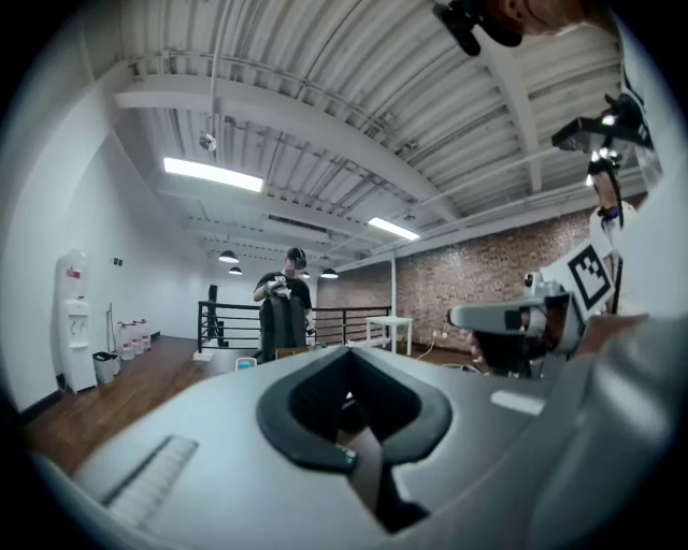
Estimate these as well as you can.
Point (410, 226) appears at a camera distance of 395.1 cm.
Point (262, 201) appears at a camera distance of 271.2 cm.
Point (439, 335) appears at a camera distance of 326.3 cm.
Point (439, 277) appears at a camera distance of 351.2 cm.
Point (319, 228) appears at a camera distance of 377.5 cm.
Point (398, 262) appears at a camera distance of 461.5 cm.
